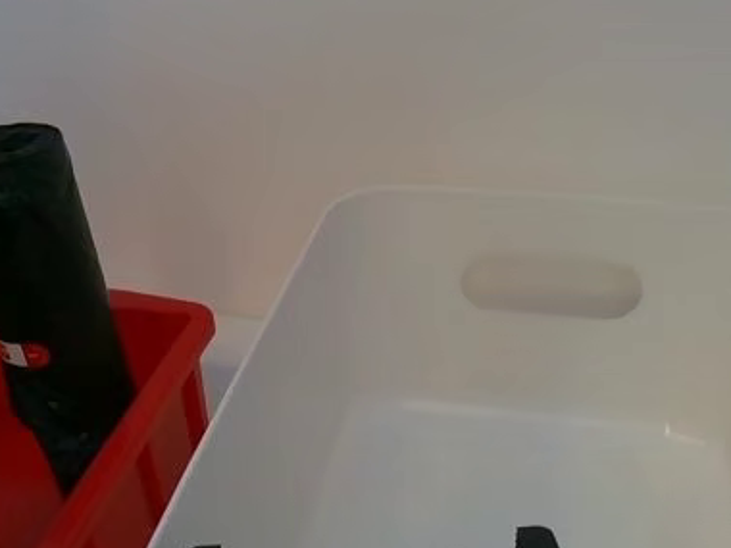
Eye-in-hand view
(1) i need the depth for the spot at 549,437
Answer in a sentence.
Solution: The z-distance from the camera to the spot at 549,437 is 358 millimetres.
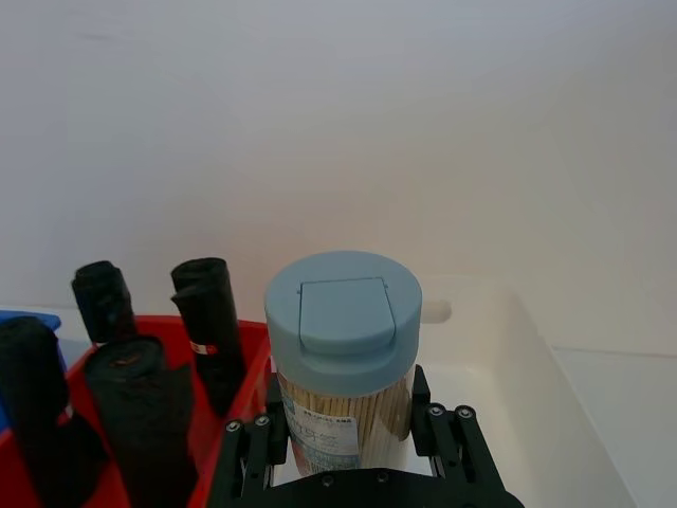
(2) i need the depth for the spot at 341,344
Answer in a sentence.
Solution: The z-distance from the camera to the spot at 341,344 is 103 millimetres.
